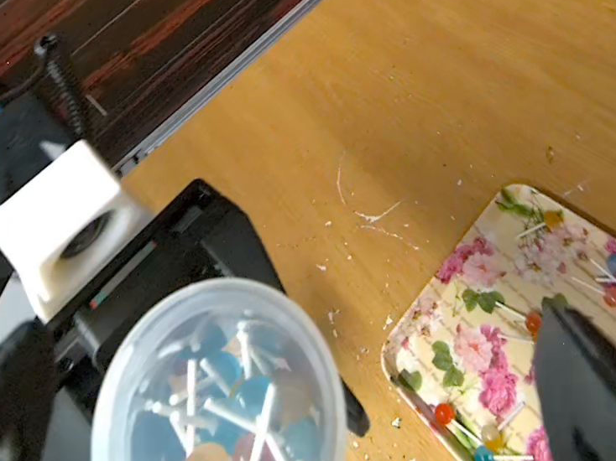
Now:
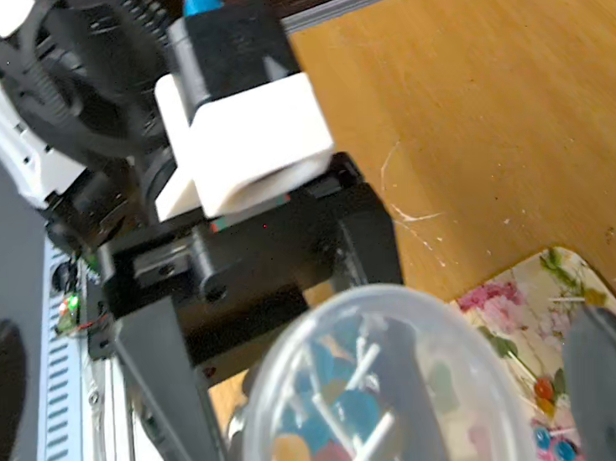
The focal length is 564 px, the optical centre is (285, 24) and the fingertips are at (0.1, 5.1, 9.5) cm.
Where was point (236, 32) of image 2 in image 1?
[10, 134]
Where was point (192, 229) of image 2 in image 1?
[74, 317]
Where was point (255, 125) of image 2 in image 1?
[49, 204]
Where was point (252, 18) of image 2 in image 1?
[23, 115]
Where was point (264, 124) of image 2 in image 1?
[56, 200]
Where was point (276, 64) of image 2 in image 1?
[54, 145]
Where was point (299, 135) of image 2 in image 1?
[87, 197]
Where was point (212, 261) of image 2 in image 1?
[97, 335]
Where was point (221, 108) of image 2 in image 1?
[11, 205]
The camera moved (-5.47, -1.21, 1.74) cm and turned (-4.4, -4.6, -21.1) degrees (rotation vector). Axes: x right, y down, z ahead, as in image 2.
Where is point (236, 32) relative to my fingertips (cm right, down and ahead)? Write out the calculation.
Match in image 1: (10, 134)
Lens distortion: small
Without the rotation = (10, 134) rotated by (4.4, 4.6, 21.1) degrees = (52, -6)
Disparity in x = 52 - 236 = -184 px
Pixels from centre = 52 - 285 = -233 px
Depth = (focal length × move right - pixels from centre × move ahead) / disparity = (564 × (-5.47) - (-233) × 1.74) / (-184) = (-3085.08 - (-405.42)) / (-184) = -2679.66 / (-184) = 14.6 cm
Right of the camera = (x - centre x) × depth / focal length = (236 - 285) × 14.6 / 564 = -1.3 cm
Down from the camera = (y - centre y) × depth / focal length = (32 - 24) × 14.6 / 564 = 0.2 cm
From the fingertips = (right, down, depth) - fingertips = (-1.3, 0.2, 14.6) - (0.1, 5.1, 9.5) = (-1.4, -4.9, 5.1) cm
Would closing now pinch that exact spot? no
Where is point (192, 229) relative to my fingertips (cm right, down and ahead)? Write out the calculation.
Match in image 1: (74, 317)
Lens distortion: small
Without the rotation = (74, 317) rotated by (4.4, 4.6, 21.1) degrees = (52, 176)
Disparity in x = 52 - 192 = -140 px
Pixels from centre = 52 - 285 = -233 px
Depth = (focal length × move right - pixels from centre × move ahead) / disparity = (564 × (-5.47) - (-233) × 1.74) / (-140) = (-3085.08 - (-405.42)) / (-140) = -2679.66 / (-140) = 19.1 cm
Right of the camera ≈ -3.2 cm
Down from the camera ≈ 6.5 cm
From the fingertips = (right, down, depth) - fingertips = (-3.2, 6.5, 19.1) - (0.1, 5.1, 9.5) = (-3.3, 1.4, 9.6) cm
Would closing now pinch that exact spot? no
